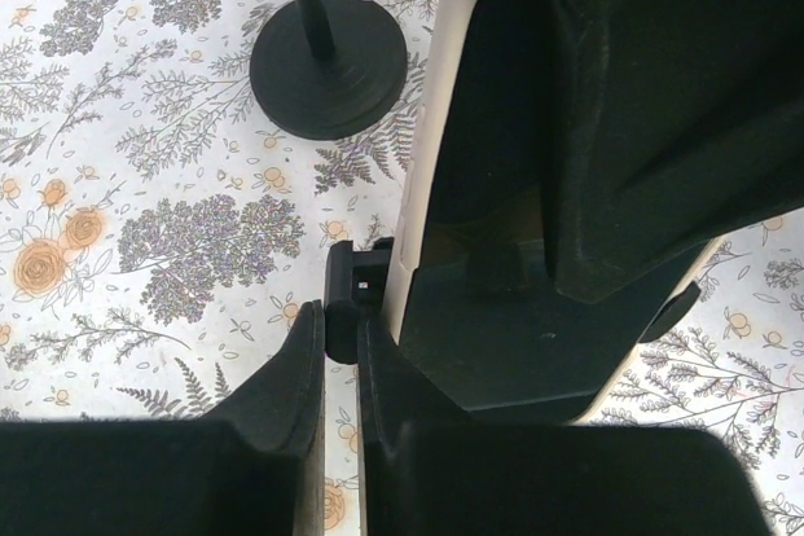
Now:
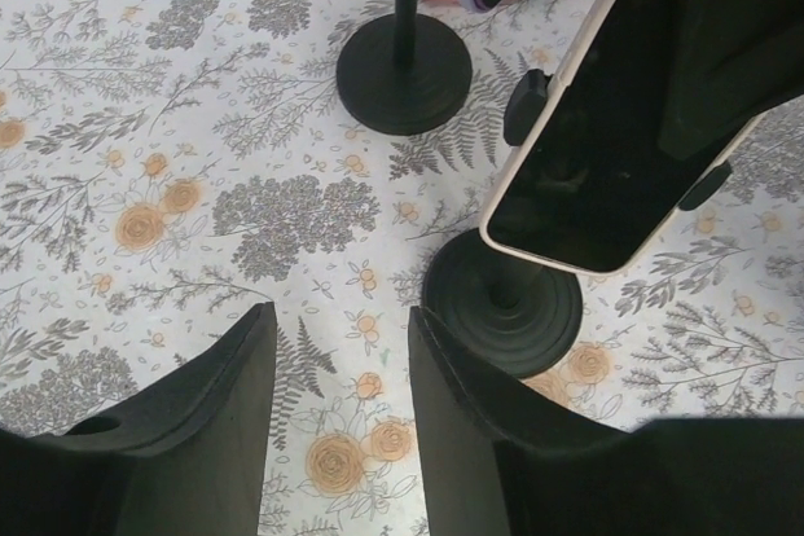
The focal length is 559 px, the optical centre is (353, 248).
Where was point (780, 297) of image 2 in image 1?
[783, 312]
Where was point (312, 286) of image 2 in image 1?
[230, 327]
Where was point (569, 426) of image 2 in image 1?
on the gripper
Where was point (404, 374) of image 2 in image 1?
[336, 427]
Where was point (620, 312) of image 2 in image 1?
hidden
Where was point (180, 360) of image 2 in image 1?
[87, 419]
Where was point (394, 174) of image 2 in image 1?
[320, 187]
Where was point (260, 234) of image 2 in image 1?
[171, 269]
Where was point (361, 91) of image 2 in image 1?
[279, 89]
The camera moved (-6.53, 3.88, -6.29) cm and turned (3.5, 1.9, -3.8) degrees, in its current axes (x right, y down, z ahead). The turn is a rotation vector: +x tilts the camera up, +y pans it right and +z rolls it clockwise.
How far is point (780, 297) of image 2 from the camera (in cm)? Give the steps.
Match in image 1: (783, 312)
Lens distortion: small
Corrected for the turn = (783, 312) rotated by (-3.5, -1.9, 3.8) degrees = (752, 372)
Shift in y = 372 - 297 = 75 px
Pixels from centre = 372 - 248 = 124 px
Depth = (focal length · move down - pixels from centre · move ahead) / shift = (559 · 3.88 - 124 · (-6.29)) / 75 = (2168.92 - (-779.96)) / 75 = 2948.88 / 75 = 39.3 cm
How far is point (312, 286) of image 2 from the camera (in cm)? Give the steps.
Match in image 1: (230, 327)
Lens distortion: small
Corrected for the turn = (230, 327) rotated by (-3.5, -1.9, 3.8) degrees = (203, 354)
Shift in x = 203 - 312 = -109 px
Pixels from centre = 203 - 353 = -150 px
Depth = (focal length · move right - pixels from centre · move ahead) / shift = (559 · (-6.53) - (-150) · (-6.29)) / (-109) = (-3650.27 - 943.5) / (-109) = -4593.77 / (-109) = 42.1 cm
